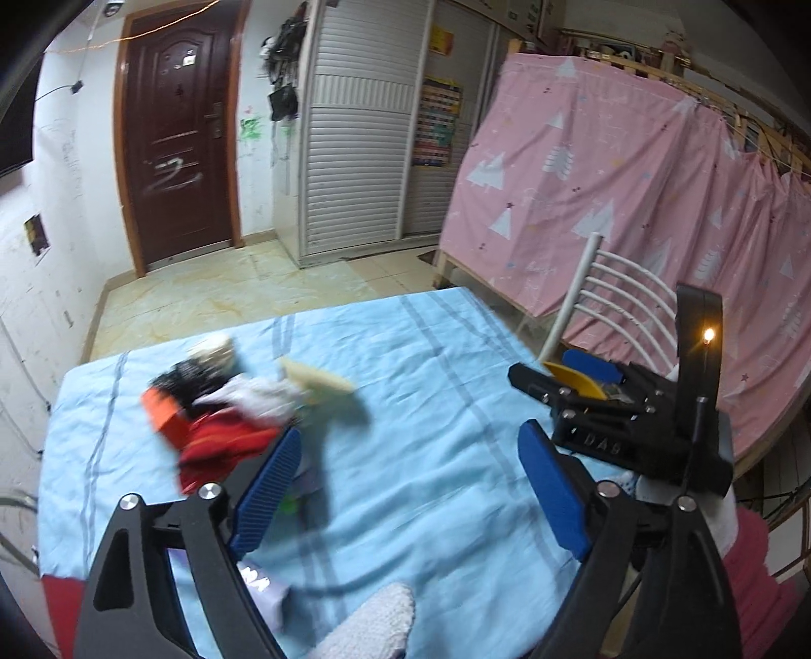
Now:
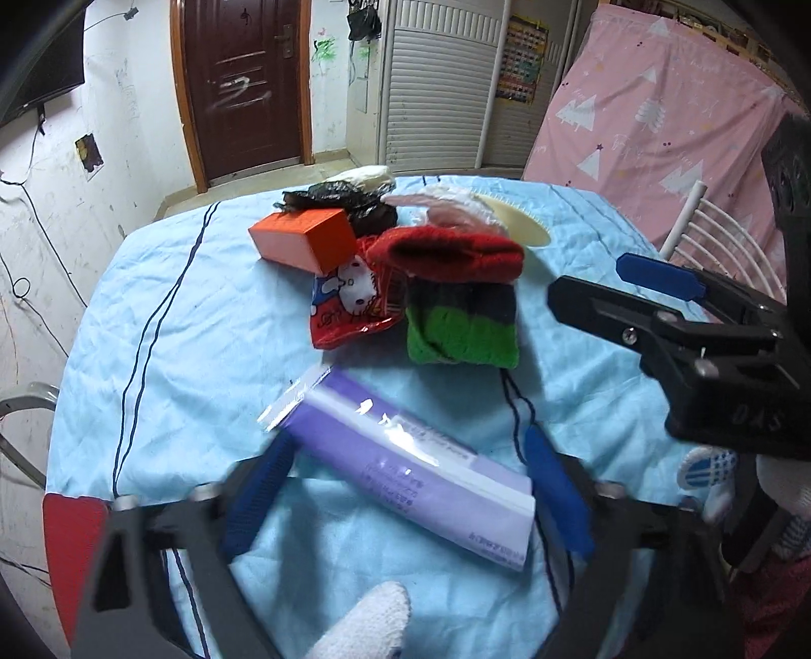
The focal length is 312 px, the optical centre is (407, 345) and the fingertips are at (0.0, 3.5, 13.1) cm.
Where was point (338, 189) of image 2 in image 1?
[188, 372]
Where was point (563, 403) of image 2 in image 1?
[346, 532]
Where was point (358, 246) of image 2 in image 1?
[189, 435]
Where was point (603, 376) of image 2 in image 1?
[392, 506]
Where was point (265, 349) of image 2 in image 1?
[158, 492]
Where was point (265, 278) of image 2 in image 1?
[156, 435]
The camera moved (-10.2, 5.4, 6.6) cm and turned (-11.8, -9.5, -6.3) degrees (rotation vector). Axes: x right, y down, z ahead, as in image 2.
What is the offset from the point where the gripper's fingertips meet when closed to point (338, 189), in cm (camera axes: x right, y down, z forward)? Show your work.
In image 1: (188, 372)
Lens distortion: too large to triangulate
Depth by eye ~ 17.5 cm
Right of the camera ~ -4.3 cm
Down from the camera ~ -9.8 cm
From the fingertips = (right, down, depth) - fingertips = (-4.3, -9.8, 17.5) - (0.0, 3.5, 13.1) = (-4.3, -13.3, 4.4) cm
If I closed now, would that point be between the fingertips? no
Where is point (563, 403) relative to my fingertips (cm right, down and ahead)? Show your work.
In image 1: (346, 532)
Lens distortion: too large to triangulate
Depth by eye ~ 14.6 cm
Right of the camera ~ 8.1 cm
Down from the camera ~ 3.0 cm
From the fingertips = (right, down, depth) - fingertips = (8.1, 3.0, 14.6) - (0.0, 3.5, 13.1) = (8.1, -0.5, 1.5) cm
If I closed now, would that point be between the fingertips? no
